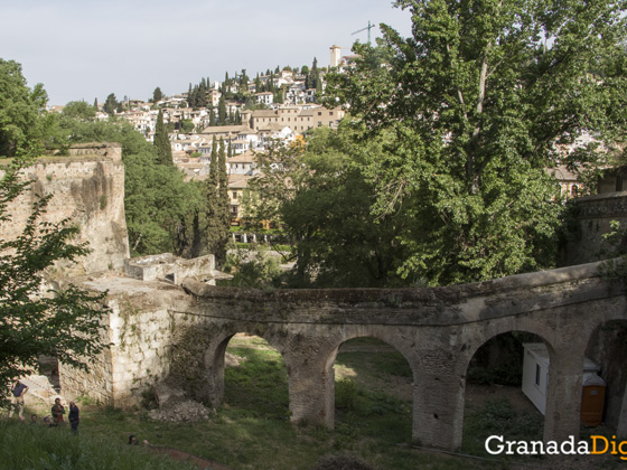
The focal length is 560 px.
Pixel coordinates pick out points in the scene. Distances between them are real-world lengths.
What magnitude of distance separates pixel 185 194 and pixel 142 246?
5.07 metres

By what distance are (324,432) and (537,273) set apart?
21.0ft

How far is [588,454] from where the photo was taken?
510 inches

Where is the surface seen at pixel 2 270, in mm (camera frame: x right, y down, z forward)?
(-5767, 654, 10450)

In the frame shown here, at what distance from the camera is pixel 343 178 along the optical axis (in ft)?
94.4

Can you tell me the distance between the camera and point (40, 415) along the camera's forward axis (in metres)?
14.8

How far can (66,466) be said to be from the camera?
7.69 m

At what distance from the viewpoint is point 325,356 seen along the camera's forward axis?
13.9 meters

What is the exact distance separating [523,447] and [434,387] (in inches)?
103

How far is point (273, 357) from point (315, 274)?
616 inches

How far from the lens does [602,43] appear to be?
17.1 meters

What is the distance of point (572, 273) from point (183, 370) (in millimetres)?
10373

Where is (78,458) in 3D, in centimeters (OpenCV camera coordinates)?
(-346, 329, 830)

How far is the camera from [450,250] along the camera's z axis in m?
18.3

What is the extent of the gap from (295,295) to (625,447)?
8.44 m

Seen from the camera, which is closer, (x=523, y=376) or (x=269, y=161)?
(x=523, y=376)

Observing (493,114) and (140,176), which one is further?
(140,176)

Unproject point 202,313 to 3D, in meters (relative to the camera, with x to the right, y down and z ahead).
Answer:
(-3.02, 2.14, 15.29)

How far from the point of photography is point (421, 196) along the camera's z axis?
60.3 feet

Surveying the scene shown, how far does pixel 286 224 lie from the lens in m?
28.3

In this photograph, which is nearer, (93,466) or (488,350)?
(93,466)

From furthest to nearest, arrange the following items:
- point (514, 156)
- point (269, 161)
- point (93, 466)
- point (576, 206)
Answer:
1. point (269, 161)
2. point (576, 206)
3. point (514, 156)
4. point (93, 466)

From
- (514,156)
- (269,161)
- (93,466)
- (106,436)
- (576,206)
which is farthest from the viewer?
(269,161)
